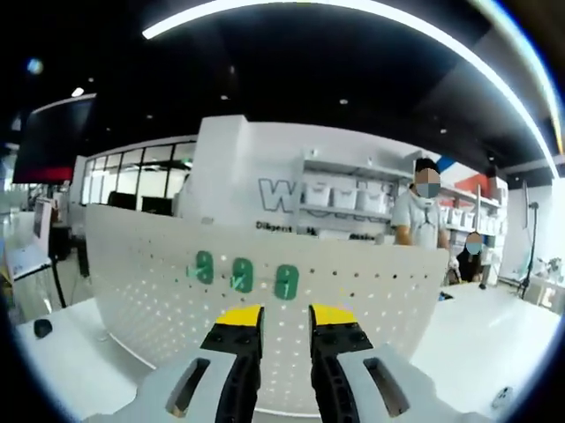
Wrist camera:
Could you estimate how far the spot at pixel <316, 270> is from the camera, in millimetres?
Looks like 201 mm.
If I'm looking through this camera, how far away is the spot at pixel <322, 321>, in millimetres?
Depth: 84 mm.
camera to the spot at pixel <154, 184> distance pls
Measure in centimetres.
About 339.2 cm from the camera.
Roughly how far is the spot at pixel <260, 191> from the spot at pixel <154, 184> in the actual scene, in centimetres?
approx 268.8 cm
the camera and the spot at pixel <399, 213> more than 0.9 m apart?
Yep.
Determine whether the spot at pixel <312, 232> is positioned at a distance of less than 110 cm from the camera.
Nope.
